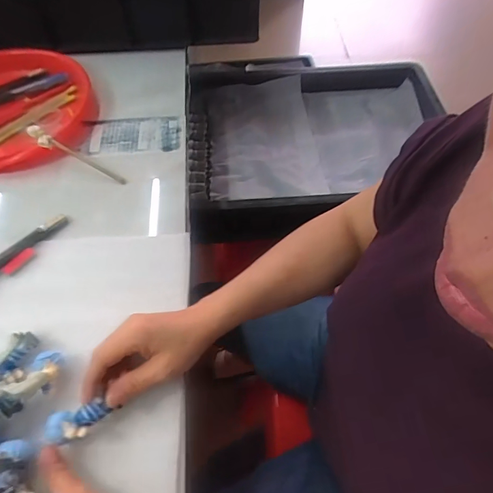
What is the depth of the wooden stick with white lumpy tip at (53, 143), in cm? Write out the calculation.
Edges: (27, 126), (122, 184)
Actual size ≈ 14.6 cm
Apparent size = √((122 - 27)² + (184 - 126)²) = 111 px
Focal length ≈ 390 px
Depth = focal length × actual size / apparent size = 390 × 14.6 / 111 = 51.3 cm
